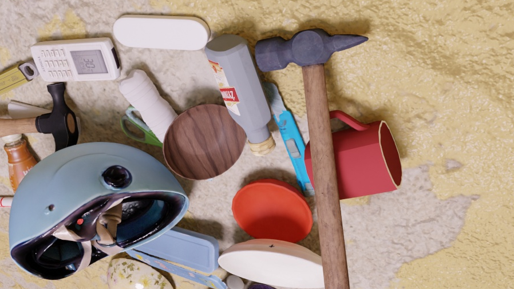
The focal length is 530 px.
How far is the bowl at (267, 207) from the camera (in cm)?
78.9
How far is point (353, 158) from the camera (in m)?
0.623
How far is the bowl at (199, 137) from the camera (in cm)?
74.0
